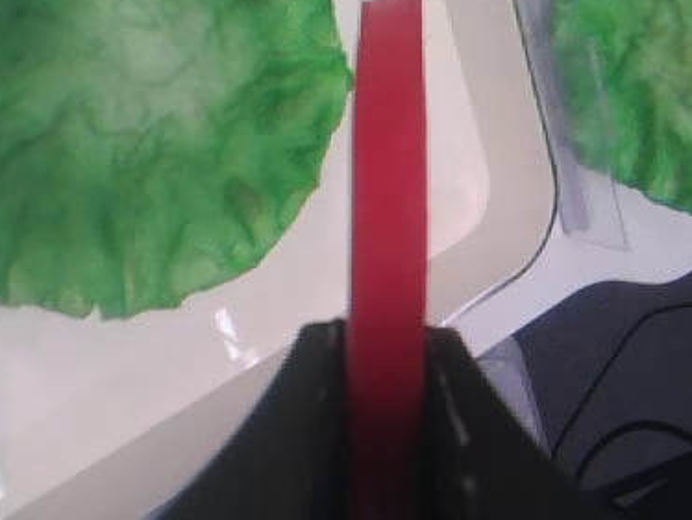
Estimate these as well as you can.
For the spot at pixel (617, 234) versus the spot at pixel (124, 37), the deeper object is the spot at pixel (617, 234).
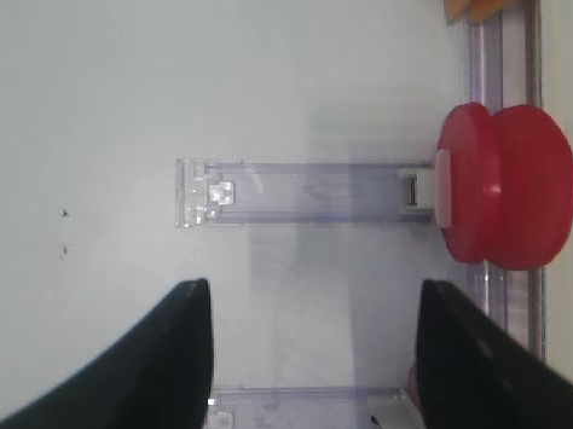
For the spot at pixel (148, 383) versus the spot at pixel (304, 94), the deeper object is the spot at pixel (304, 94).
